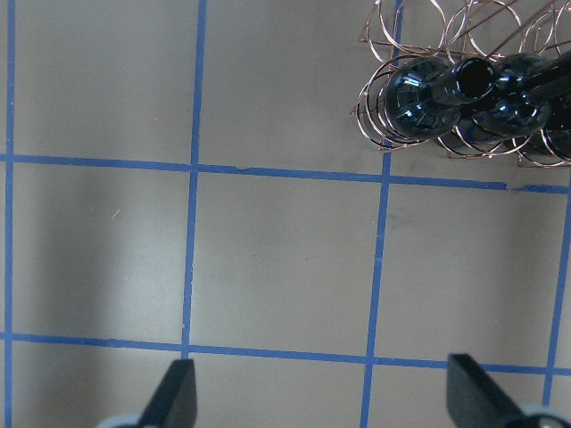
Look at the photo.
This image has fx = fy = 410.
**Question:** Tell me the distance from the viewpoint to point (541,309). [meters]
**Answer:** 0.537 m

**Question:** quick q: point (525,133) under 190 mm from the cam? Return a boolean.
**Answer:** False

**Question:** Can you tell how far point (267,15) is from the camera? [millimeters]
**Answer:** 511 mm

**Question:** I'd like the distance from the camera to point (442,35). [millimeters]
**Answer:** 510 mm

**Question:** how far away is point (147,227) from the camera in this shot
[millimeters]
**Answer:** 537 mm

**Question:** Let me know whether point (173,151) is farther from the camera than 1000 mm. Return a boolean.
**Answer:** False

